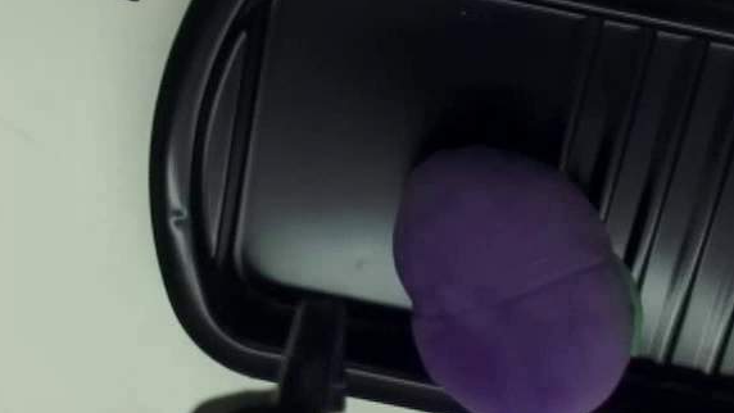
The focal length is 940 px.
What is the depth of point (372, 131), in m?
0.322
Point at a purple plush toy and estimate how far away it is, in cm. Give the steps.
Pixel: (503, 255)
Endpoints: (414, 311), (618, 259)
Apparent size = √((618 - 414)² + (311 - 259)²) = 211 px
Physical size ≈ 6.3 cm
Distance = focal length · physical size / apparent size = 940 · 6.3 / 211 = 28.1 cm
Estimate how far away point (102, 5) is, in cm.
32.0
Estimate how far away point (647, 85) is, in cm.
30.9
